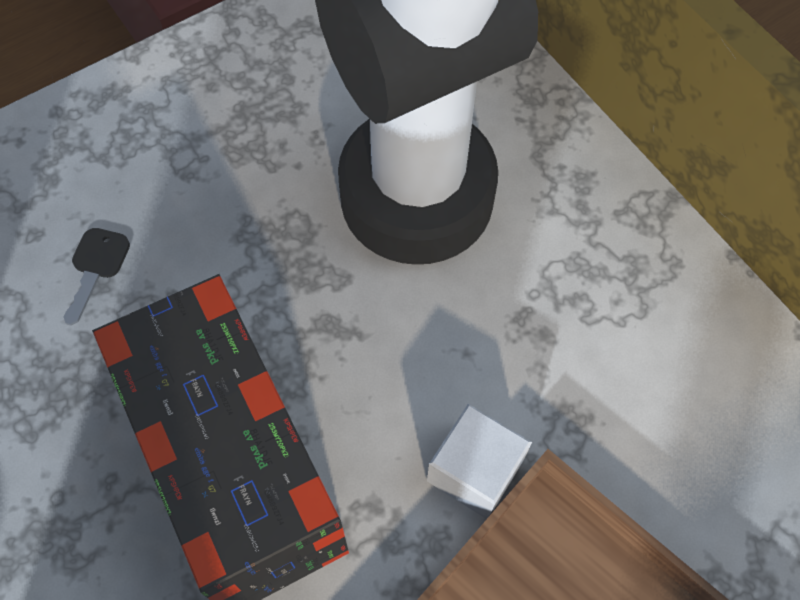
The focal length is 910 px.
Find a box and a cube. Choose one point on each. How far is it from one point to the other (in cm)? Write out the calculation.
Box: at (220, 445), depth ≈ 38.2 cm
Cube: at (477, 461), depth ≈ 42.1 cm
Offset in the image plane ≈ 11.1 cm
Depth offset = 42.1 − 38.2 = 3.9 cm
Distance = √(offset in the image plane² + depth offset²) = √(11.1² + 3.9²) = 11.8 cm
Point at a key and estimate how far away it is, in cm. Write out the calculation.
Pixel: (95, 265)
Edge pixels: (68, 324), (111, 231)
Apparent size = √((111 − 68)² + (324 − 231)²) = 102 px
Real size ≈ 5.8 cm
Depth = focal length × real size ÷ apparent size = 910 × 5.8 ÷ 102 = 51.7 cm
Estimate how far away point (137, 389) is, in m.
0.392
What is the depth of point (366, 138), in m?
0.498
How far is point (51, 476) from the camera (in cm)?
45.3
